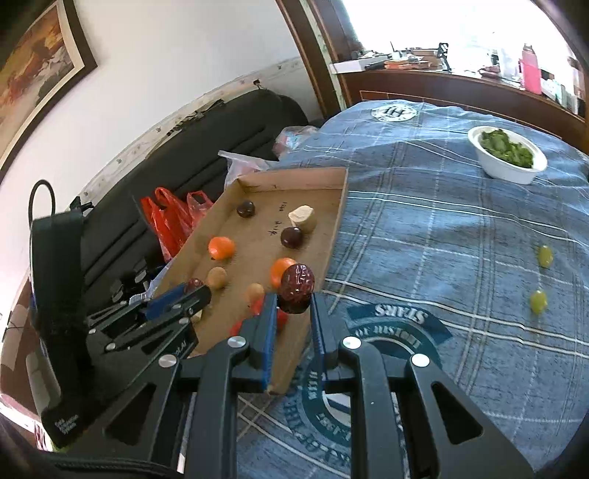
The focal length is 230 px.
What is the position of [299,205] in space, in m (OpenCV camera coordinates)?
(0.012, -0.057, 0.339)

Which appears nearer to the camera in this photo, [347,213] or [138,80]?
[347,213]

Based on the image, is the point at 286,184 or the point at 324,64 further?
the point at 324,64

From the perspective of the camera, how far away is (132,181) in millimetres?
909

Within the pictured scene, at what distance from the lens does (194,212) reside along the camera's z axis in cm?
81.5

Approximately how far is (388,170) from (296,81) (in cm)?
140.0

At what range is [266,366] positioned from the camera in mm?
70

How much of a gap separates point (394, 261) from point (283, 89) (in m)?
1.490

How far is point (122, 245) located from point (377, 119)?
1.206m

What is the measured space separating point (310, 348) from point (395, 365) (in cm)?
13.8

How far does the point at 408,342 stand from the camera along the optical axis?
164 millimetres

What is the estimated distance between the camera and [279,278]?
0.226 m

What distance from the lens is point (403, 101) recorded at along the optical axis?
0.506m

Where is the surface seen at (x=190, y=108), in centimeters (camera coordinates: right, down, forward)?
(-59.6, -78.7, 106.2)

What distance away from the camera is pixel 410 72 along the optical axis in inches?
23.48

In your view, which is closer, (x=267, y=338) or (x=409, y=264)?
(x=267, y=338)

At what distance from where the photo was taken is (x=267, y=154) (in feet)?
3.651
